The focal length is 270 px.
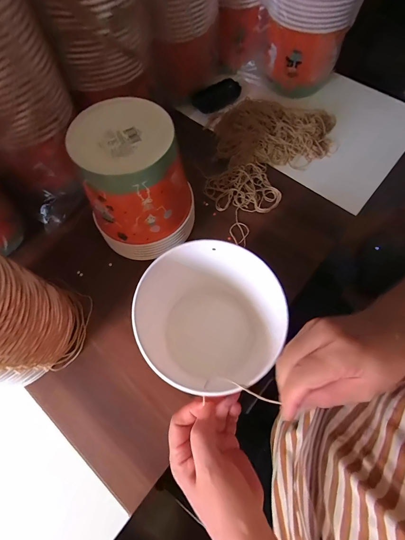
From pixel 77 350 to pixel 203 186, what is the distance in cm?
35.9

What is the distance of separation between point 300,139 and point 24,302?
21.27 inches

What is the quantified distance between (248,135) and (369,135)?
418mm

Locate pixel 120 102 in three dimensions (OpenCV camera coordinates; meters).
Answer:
(-0.107, -0.218, 0.350)

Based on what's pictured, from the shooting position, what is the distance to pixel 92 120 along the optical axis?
33.7 centimetres

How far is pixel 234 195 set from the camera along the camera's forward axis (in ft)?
1.653

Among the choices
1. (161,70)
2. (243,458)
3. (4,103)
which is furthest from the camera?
(161,70)

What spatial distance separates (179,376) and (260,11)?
2.182ft

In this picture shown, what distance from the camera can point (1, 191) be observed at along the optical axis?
420 mm

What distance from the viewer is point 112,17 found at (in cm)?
36.0

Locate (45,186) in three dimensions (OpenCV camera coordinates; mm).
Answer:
(-261, -140, 447)

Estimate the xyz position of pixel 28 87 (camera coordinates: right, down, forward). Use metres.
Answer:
(-0.215, -0.226, 0.331)

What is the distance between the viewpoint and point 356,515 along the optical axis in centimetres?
22.6

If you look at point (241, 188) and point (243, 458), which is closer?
point (243, 458)

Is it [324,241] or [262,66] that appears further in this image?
[262,66]

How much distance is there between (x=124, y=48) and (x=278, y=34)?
327mm

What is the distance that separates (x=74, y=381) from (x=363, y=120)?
2.846ft

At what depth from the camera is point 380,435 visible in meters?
0.258

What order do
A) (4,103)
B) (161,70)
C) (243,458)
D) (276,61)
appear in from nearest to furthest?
1. (243,458)
2. (4,103)
3. (161,70)
4. (276,61)

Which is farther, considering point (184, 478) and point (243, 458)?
point (243, 458)

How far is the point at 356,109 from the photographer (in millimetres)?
682

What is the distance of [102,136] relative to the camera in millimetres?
335

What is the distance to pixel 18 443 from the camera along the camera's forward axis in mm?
545
